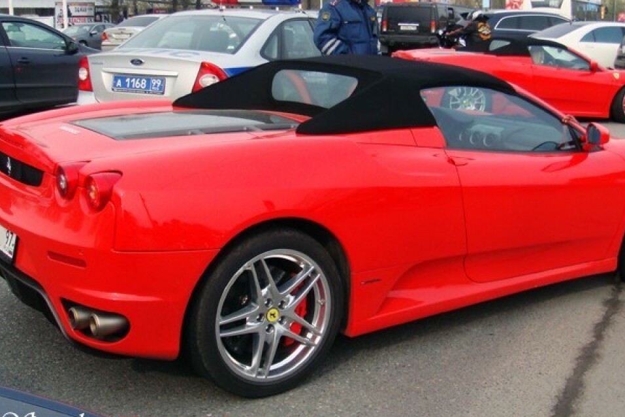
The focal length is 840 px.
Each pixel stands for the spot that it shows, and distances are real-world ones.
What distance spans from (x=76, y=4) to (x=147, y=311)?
5179 centimetres

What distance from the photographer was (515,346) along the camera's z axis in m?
3.98

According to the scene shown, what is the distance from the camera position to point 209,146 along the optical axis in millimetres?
3312

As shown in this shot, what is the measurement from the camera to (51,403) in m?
1.98

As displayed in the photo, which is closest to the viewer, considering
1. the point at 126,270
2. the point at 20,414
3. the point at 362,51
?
the point at 20,414

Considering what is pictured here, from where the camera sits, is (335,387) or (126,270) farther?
(335,387)

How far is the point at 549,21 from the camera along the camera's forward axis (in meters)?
23.5

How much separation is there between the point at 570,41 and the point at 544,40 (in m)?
6.01

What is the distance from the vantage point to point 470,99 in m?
4.37

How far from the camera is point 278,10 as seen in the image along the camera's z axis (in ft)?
29.6

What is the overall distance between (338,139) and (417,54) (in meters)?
8.62

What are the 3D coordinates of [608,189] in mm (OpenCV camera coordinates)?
(1595, -100, 4475)

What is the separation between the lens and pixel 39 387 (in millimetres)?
3400

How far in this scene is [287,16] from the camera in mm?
8727

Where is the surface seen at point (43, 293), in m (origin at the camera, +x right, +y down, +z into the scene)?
(-1.02, 0.32, 3.20)

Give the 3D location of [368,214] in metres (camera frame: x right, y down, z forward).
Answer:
(0.23, 0.02, 3.49)

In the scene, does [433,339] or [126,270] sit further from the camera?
[433,339]

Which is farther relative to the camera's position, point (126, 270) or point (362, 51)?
point (362, 51)

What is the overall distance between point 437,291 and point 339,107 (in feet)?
3.16

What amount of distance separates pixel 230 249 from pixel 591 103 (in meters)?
10.7

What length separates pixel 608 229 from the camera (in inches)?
180

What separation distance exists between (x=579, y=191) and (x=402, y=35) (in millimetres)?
22551

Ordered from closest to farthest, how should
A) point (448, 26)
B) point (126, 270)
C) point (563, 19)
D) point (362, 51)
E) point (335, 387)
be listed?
point (126, 270) → point (335, 387) → point (362, 51) → point (448, 26) → point (563, 19)
